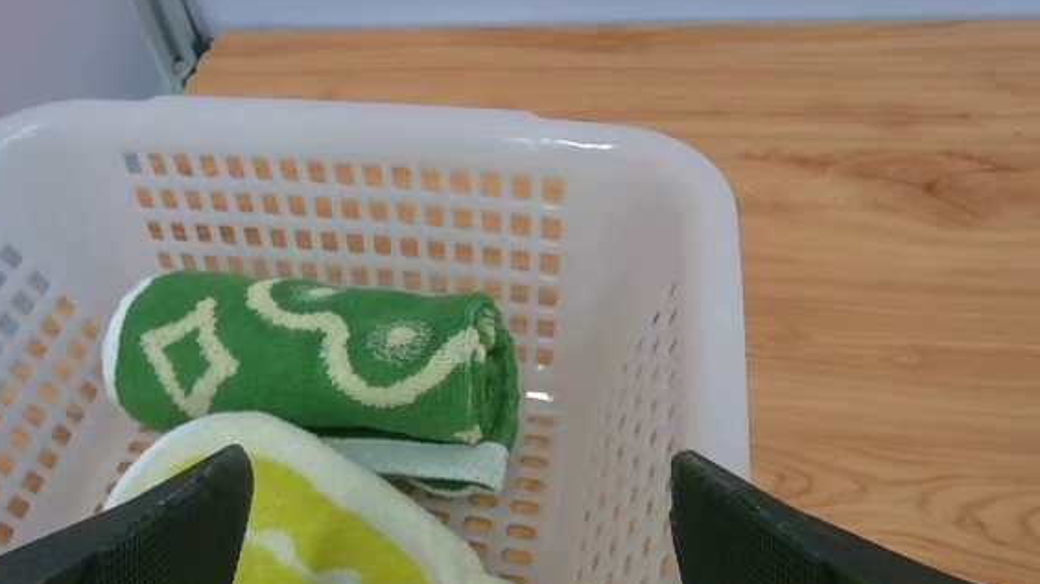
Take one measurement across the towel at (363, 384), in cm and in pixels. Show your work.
Physical span: about 14.5 cm
Opposite edges: (104, 364), (517, 397)
Span in the image = sqrt((517 - 104)^2 + (397 - 364)^2) = 414 px
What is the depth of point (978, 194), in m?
0.338
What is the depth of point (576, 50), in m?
0.442
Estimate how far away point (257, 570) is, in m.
0.187
